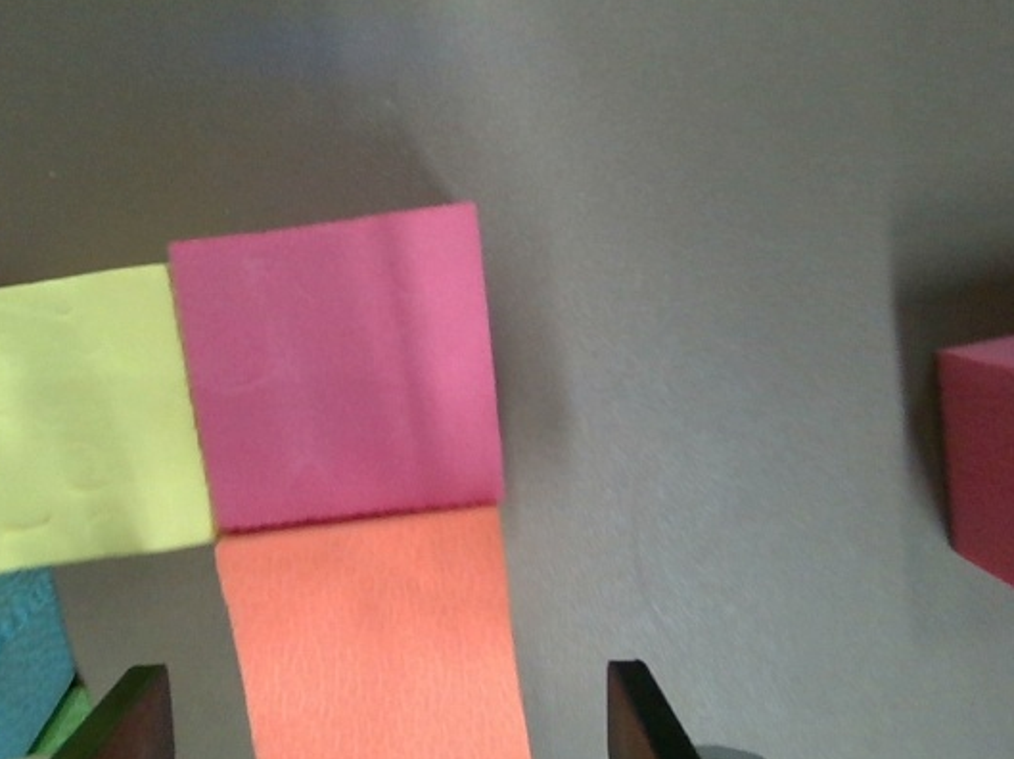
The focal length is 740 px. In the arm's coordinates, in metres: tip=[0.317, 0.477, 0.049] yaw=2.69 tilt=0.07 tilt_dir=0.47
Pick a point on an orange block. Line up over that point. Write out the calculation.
Orange block: pixel (380, 650)
Going straight down, the gripper lands at: (390, 671)
Offset right in the image ≈ -0.001 m
Offset up in the image ≈ 0.009 m
Image right, in the arm's axes = (cos(yaw), sin(yaw)) = (cos(2.69), sin(2.69)) = (-0.900, 0.436)
Image up, in the arm's axes = (-sin(yaw), cos(yaw)) = (-0.436, -0.900)
Move = offset right × image right + offset up × image up = -0.001 × (-0.900, 0.436) + 0.009 × (-0.436, -0.900) = (-0.003, -0.009) m
Goal = tip + move = (0.317, 0.477) + (-0.003, -0.009) = (0.314, 0.468) m
Distance to move = √((-0.003)² + (-0.009)²) = 0.009 m
Lined up before moving (within 0.02 m)? 0.009 < 0.02, so yes
